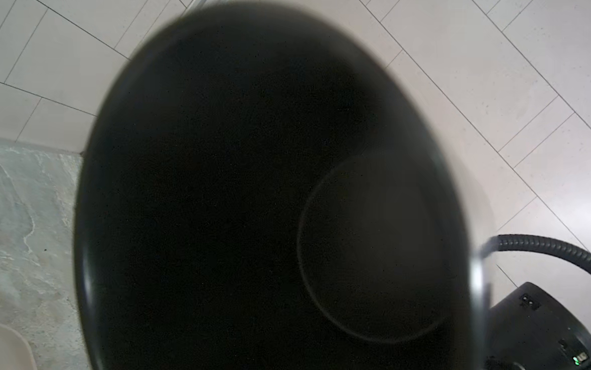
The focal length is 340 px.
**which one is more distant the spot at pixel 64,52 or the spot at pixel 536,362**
spot at pixel 64,52

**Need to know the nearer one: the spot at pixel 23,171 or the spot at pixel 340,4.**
spot at pixel 23,171

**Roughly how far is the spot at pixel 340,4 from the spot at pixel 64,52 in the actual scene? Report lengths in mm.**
464

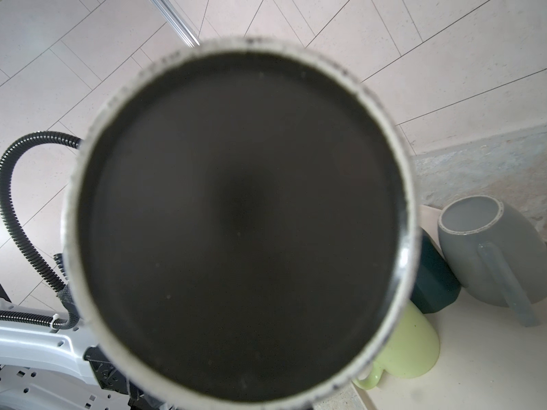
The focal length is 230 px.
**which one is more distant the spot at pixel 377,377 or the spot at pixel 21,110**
spot at pixel 21,110

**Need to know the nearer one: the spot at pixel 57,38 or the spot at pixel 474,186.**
spot at pixel 474,186

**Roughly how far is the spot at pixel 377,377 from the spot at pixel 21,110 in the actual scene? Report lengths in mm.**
936

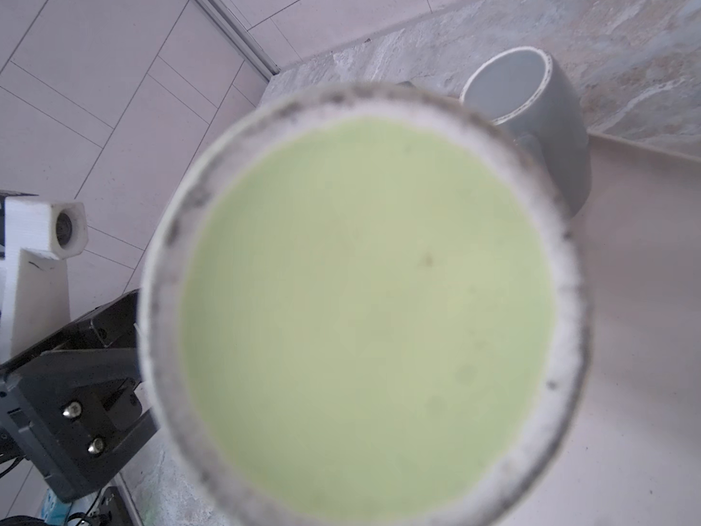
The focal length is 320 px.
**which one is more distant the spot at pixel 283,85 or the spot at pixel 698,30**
spot at pixel 283,85

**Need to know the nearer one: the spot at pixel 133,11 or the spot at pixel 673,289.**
spot at pixel 673,289

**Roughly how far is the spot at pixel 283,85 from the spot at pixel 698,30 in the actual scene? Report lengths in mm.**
599

